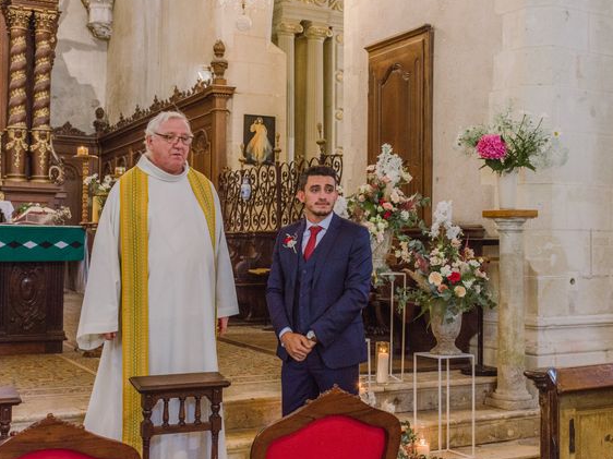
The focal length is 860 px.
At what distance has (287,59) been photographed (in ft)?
43.5

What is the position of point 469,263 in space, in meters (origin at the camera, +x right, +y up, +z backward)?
(1.10, -0.23, -5.84)

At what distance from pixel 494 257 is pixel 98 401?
3433 millimetres

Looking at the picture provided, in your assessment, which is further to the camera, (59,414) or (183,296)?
(59,414)

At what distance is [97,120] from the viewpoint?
52.6 ft

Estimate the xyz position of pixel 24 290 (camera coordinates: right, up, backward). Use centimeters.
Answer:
(-240, -52, -726)

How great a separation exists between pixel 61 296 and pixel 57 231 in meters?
0.56

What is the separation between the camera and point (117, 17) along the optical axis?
16013mm

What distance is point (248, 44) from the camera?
38.3 ft

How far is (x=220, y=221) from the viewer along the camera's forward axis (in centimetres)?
415

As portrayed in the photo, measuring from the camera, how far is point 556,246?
641 centimetres

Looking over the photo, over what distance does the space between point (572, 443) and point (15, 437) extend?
1800 mm

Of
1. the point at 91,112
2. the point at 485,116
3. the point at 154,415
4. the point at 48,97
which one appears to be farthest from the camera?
the point at 91,112

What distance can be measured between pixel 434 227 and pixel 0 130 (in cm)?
918

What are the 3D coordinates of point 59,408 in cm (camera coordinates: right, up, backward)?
(-144, -104, -497)

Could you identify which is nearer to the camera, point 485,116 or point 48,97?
point 485,116

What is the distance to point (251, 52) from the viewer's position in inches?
459

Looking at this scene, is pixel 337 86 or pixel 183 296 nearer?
pixel 183 296

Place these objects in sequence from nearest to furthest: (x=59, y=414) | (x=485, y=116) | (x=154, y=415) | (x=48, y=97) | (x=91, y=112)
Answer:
(x=154, y=415) < (x=59, y=414) < (x=485, y=116) < (x=48, y=97) < (x=91, y=112)

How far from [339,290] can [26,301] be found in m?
4.12

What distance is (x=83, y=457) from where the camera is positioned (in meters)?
2.06

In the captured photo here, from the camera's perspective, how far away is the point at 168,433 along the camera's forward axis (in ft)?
11.8

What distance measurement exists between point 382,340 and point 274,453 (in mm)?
5005
